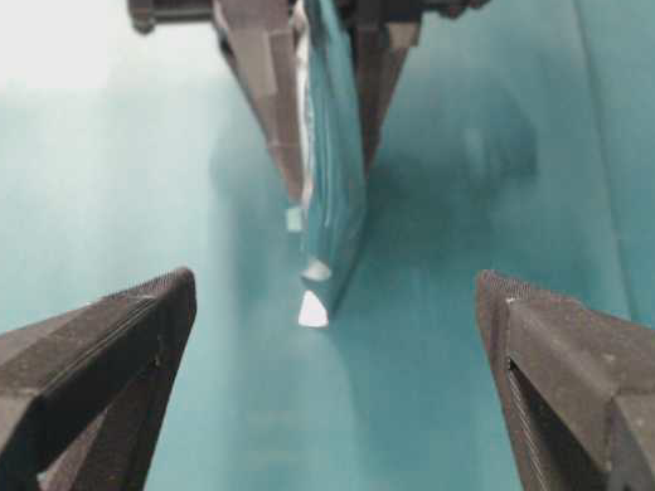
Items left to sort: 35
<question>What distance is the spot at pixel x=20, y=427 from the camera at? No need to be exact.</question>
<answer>About 9 centimeters</answer>
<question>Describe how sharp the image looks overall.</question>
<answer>Soft and slightly blurry.</answer>
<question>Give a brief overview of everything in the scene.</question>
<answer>Two dark gripper fingers reach in from the left and right lower edges over a teal surface. Between them, near the top, a dark pronged device holds a strip of shiny teal material, with a small white piece near its lower end.</answer>
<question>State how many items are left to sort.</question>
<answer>There are 35 items left to sort.</answer>
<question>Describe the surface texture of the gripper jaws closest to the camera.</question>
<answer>The dark jaws have a grainy, speckled surface with ridges along their edges.</answer>
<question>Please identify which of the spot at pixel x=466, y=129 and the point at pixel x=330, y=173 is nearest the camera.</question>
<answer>The point at pixel x=330, y=173</answer>
